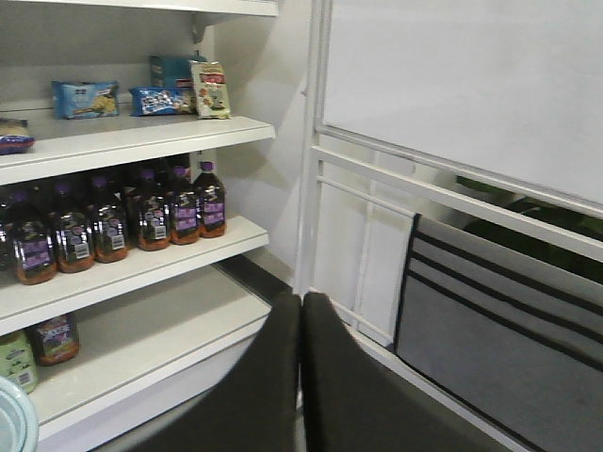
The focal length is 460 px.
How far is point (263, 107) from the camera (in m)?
1.510
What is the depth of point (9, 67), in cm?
107.7
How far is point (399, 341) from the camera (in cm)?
84.8
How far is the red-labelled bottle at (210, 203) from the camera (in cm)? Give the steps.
Actual size ≈ 20.2 cm
Edge pixels: (206, 161), (214, 237)
Size in pixels = sqrt((214 - 206)^2 + (237 - 161)^2) = 76 px
Depth = focal length * actual size / size in pixels = 460 * 20.2 / 76 = 122.3 cm
